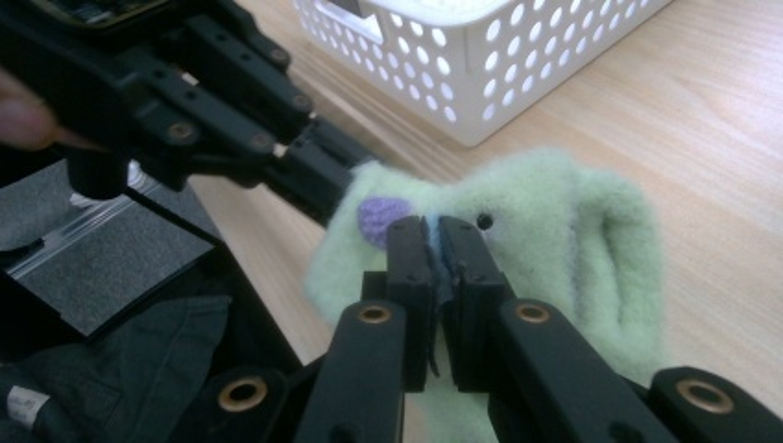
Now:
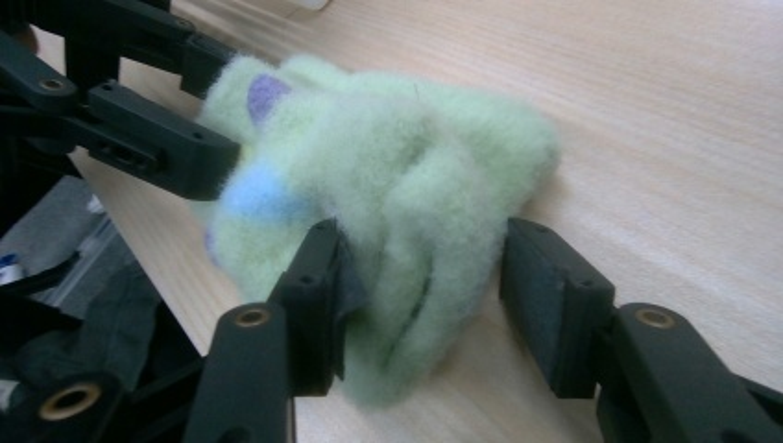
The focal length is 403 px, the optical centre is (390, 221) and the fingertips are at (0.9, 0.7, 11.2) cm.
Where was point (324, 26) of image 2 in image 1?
[472, 161]
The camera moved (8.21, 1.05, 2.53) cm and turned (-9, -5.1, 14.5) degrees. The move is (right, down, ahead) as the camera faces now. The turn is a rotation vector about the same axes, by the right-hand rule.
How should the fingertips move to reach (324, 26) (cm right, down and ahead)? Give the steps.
Match in image 1: (472, 161)
Lens distortion: small
Corrected for the turn = (472, 161) rotated by (9, 5.1, -14.5) degrees = (487, 68)
Parallax in x = 487 - 324 = 163 px
Pixels from centre = 487 - 390 = 97 px
Depth = (focal length × move right - pixels from centre × move ahead) / parallax = (403 × 8.21 - 97 × 2.53) / 163 = (3308.63 - 245.41) / 163 = 3063.22 / 163 = 18.8 cm
Right of the camera = (x - centre x) × depth / focal length = (324 - 390) × 18.8 / 403 = -3.1 cm
Down from the camera = (y - centre y) × depth / focal length = (26 - 221) × 18.8 / 403 = -9.1 cm
Offset = (right, down, depth) - fingertips = (-3.1, -9.1, 18.8) - (0.9, 0.7, 11.2) = (-4.0, -9.8, 7.6) cm
Would the fingertips close on that exact spot? no
